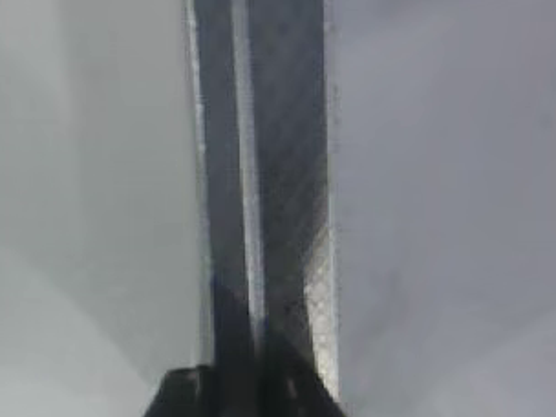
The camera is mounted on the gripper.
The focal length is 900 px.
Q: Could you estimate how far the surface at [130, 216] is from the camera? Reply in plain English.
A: Depth: 11.8 centimetres.
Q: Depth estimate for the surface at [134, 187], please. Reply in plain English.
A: 11.6 centimetres or so.
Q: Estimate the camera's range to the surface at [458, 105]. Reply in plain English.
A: The camera is 11.2 centimetres from the surface at [458, 105].
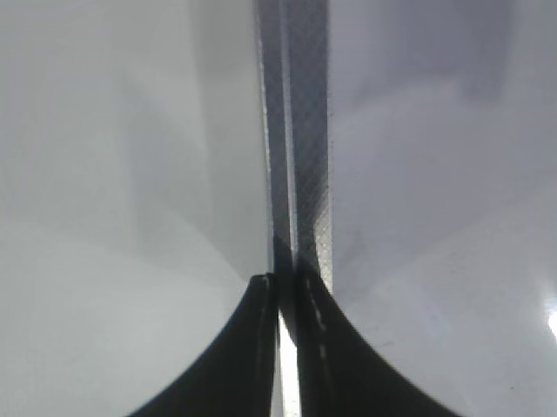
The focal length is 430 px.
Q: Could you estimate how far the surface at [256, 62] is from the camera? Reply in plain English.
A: Depth: 10.3 centimetres.
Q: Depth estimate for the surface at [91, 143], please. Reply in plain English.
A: 11.2 centimetres or so.
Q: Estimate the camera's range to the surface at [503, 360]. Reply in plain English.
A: The camera is 13.3 centimetres from the surface at [503, 360].
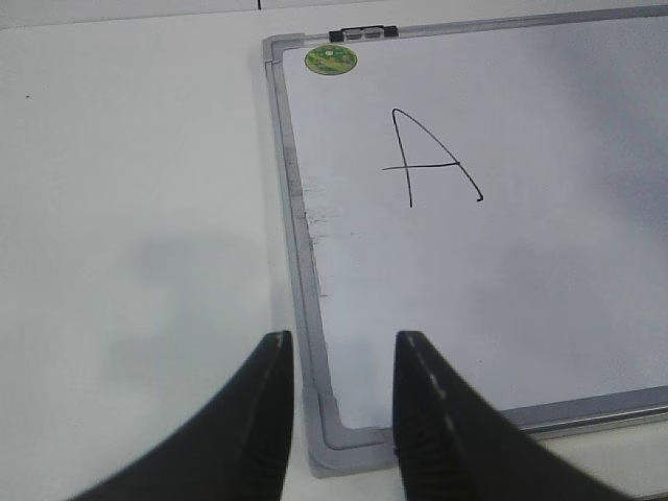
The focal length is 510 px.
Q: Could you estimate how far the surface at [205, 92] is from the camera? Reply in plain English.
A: Depth: 51.3 centimetres.
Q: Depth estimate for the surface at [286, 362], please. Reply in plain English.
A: 10.5 centimetres or so.
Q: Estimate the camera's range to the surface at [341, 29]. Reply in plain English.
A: The camera is 57.2 centimetres from the surface at [341, 29].
